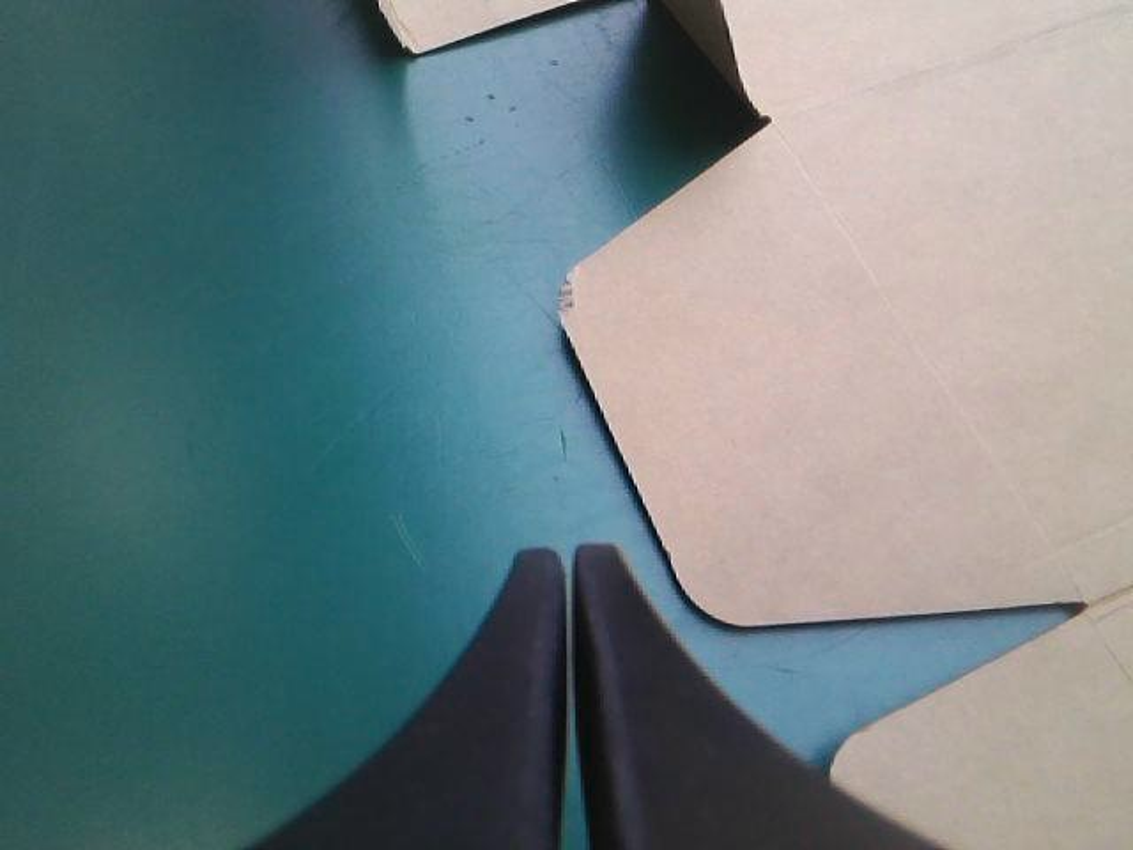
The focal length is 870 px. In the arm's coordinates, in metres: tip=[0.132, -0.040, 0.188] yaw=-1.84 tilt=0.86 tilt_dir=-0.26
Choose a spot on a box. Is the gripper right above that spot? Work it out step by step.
Box: pixel (834, 409)
Spot straight below the gripper: (575, 727)
Offset right in the image: about 0.082 m
Offset up in the image: about 0.088 m
Image right, in the arm's axes = (cos(yaw), sin(yaw)) = (cos(-1.84), sin(-1.84)) = (-0.266, -0.964)
Image up, in the arm's axes = (-sin(yaw), cos(yaw)) = (0.964, -0.266)
Move = offset right * image right + offset up * image up = 0.082 * (-0.266, -0.964) + 0.088 * (0.964, -0.266) = (0.063, -0.102) m
Goal = tip + move = (0.132, -0.040) + (0.063, -0.102) = (0.195, -0.142) m
Length of the move = sqrt(0.063^2 + (-0.102)^2) = 0.120 m
Lined up (within 0.02 m)? 0.120 >= 0.02, so no
